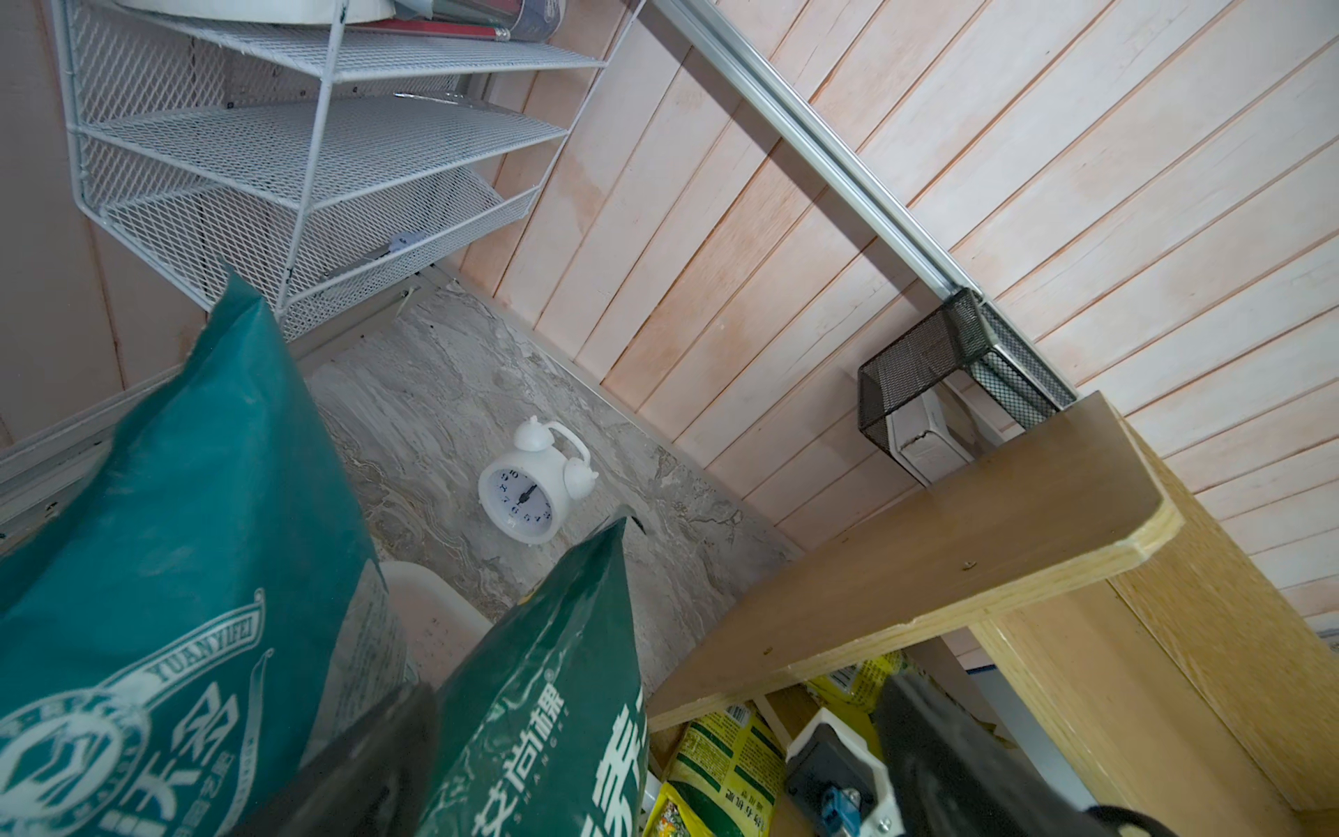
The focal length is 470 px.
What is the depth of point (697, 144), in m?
0.490
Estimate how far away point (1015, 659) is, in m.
0.214
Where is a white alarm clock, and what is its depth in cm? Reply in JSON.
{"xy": [532, 483], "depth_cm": 42.3}
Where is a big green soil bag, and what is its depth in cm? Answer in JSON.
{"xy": [202, 637], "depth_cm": 10.8}
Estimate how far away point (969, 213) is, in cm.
46.5
